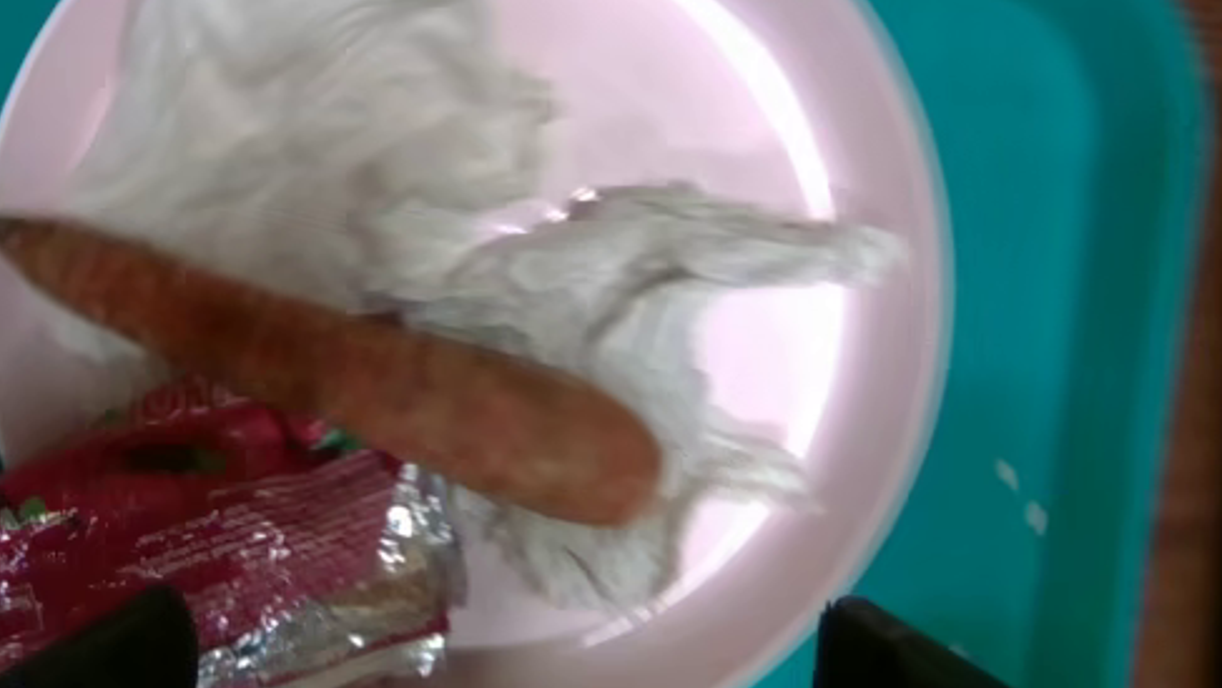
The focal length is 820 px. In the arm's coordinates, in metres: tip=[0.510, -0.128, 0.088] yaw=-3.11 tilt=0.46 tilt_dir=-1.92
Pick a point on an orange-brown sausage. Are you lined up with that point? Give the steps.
Orange-brown sausage: at (465, 410)
Spot straight below the gripper: (444, 504)
Error right in the image ≈ 0.002 m
Error up in the image ≈ 0.020 m
Image right, in the arm's axes = (cos(yaw), sin(yaw)) = (cos(-3.11), sin(-3.11)) = (-1.000, -0.032)
Image up, in the arm's axes = (-sin(yaw), cos(yaw)) = (0.032, -1.000)
Move = error right × image right + error up × image up = 0.002 × (-1.000, -0.032) + 0.020 × (0.032, -1.000) = (-0.001, -0.020) m
Target = tip + move = (0.510, -0.128) + (-0.001, -0.020) = (0.509, -0.148) m
Length of the move = √((-0.001)² + (-0.020)²) = 0.02002 m
Lined up (within 0.02 m)? 0.02002 ≥ 0.02, so no
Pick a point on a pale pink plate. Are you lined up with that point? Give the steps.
Pale pink plate: at (688, 21)
Spot straight below the gripper: (444, 504)
Error right in the image ≈ 0.049 m
Error up in the image ≈ 0.095 m
Image right, in the arm's axes = (cos(yaw), sin(yaw)) = (cos(-3.11), sin(-3.11)) = (-1.000, -0.032)
Image up, in the arm's axes = (-sin(yaw), cos(yaw)) = (0.032, -1.000)
Move = error right × image right + error up × image up = 0.049 × (-1.000, -0.032) + 0.095 × (0.032, -1.000) = (-0.046, -0.097) m
Target = tip + move = (0.510, -0.128) + (-0.046, -0.097) = (0.464, -0.225) m
Length of the move = √((-0.046)² + (-0.097)²) = 0.107 m
Lined up (within 0.02 m)? 0.107 ≥ 0.02, so no
